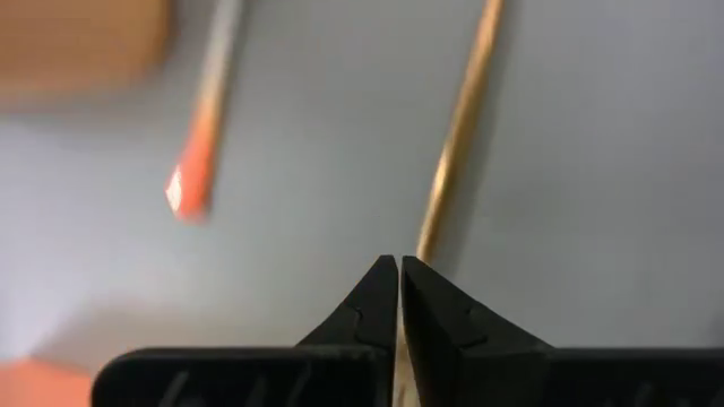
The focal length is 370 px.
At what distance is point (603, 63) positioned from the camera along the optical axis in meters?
0.099

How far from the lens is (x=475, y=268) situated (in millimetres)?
123

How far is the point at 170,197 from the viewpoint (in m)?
0.159

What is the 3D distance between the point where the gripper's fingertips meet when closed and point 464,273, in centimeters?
2.8

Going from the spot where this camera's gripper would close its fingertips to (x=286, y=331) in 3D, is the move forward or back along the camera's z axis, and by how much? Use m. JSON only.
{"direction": "forward", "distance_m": 0.045}

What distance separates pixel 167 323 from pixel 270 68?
132 mm

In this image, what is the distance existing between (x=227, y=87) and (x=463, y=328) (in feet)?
0.396

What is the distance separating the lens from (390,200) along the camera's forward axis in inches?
5.01

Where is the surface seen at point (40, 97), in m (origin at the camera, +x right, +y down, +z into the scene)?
(-0.154, -0.052, 0.171)

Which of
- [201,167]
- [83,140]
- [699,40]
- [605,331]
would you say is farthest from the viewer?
[83,140]

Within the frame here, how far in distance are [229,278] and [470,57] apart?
12.8 cm

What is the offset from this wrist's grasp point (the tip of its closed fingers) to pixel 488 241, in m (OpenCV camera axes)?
(0.030, -0.008, 0.010)

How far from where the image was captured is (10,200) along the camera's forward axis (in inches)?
7.74

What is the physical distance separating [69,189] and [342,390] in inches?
8.09

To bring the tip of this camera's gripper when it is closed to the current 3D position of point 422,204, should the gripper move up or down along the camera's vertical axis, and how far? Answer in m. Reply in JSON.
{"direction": "up", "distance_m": 0.020}

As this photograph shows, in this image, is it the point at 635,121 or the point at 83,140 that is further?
the point at 83,140

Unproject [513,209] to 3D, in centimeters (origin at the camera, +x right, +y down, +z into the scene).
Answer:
(4.7, 0.1, 11.5)

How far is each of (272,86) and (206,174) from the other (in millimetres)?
46

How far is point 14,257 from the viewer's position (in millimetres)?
205

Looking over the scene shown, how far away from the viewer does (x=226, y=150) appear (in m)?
0.144

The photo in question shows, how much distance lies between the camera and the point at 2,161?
0.191 m

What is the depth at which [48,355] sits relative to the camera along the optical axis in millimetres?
216

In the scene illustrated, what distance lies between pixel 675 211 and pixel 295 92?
122mm

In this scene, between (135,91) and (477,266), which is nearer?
(477,266)

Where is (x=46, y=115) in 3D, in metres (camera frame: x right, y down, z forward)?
(-0.152, -0.043, 0.173)

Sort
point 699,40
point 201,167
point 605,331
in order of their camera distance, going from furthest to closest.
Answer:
point 201,167 → point 605,331 → point 699,40

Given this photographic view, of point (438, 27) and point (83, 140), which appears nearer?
point (438, 27)
